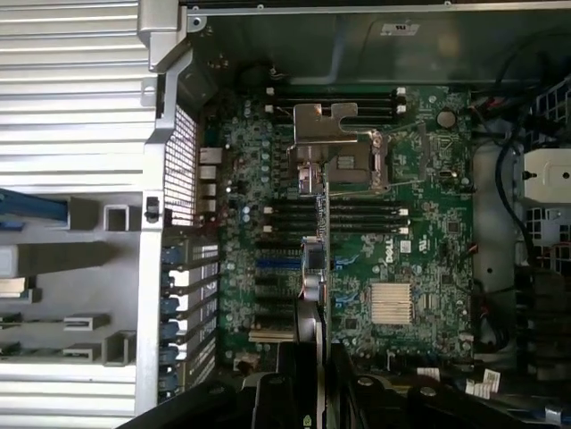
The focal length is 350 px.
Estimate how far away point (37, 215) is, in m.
0.362
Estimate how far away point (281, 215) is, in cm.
40.1
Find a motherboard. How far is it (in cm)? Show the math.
Location: (403, 248)
Opposite edges: (216, 231), (471, 218)
Apparent size = sqrt((471 - 216)**2 + (231 - 218)**2) = 255 px
Physical size ~ 29.0 cm
Depth = focal length * physical size / apparent size = 350 * 29.0 / 255 = 39.8 cm
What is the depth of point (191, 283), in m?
0.316
